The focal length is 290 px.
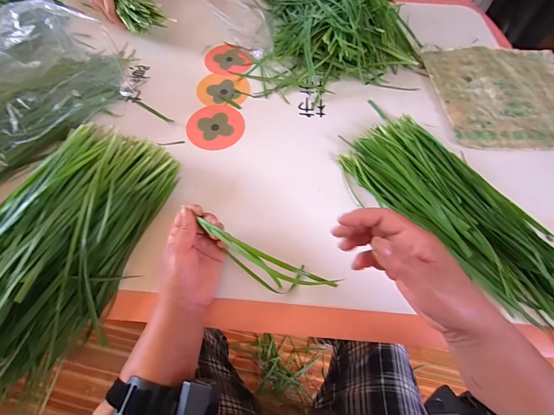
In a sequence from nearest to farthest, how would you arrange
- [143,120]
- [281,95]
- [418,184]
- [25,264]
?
[25,264] → [418,184] → [143,120] → [281,95]

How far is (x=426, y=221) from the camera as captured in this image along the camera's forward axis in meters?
0.40

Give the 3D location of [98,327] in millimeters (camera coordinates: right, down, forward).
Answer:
(-204, 136, 330)

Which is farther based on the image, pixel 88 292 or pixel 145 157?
pixel 145 157

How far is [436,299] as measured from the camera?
23.2 centimetres

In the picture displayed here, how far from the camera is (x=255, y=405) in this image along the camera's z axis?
0.49 meters

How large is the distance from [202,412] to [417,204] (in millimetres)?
354

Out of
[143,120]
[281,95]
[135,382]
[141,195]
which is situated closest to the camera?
[135,382]

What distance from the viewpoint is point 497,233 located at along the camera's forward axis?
1.276 feet

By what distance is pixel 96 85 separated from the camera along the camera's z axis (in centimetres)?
46.8

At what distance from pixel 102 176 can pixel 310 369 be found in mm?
865

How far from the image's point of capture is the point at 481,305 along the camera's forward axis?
24.2 cm

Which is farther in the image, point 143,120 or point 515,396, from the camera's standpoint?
point 143,120

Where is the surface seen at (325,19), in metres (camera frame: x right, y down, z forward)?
(0.088, -0.348, 0.540)

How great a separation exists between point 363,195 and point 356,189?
0.57 inches

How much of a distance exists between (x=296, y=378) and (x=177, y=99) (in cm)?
86.9

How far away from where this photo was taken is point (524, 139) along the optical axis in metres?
0.48

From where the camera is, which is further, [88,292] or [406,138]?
[406,138]

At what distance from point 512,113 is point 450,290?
0.46 metres

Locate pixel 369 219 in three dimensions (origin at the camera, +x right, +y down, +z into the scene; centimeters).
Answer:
(8.1, 1.1, 26.3)

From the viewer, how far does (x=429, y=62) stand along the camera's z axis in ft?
1.89

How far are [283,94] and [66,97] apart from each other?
0.35 m

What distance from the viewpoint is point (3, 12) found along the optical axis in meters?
0.41
